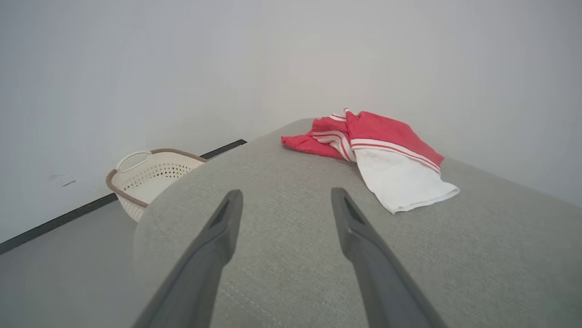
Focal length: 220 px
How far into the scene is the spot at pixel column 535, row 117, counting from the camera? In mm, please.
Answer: 524
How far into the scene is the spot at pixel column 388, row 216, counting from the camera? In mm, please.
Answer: 292
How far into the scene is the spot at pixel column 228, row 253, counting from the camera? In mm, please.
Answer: 83
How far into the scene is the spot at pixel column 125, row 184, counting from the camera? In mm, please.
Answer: 673
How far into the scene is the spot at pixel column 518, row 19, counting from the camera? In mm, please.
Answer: 459
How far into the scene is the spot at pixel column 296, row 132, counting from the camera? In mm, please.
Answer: 506
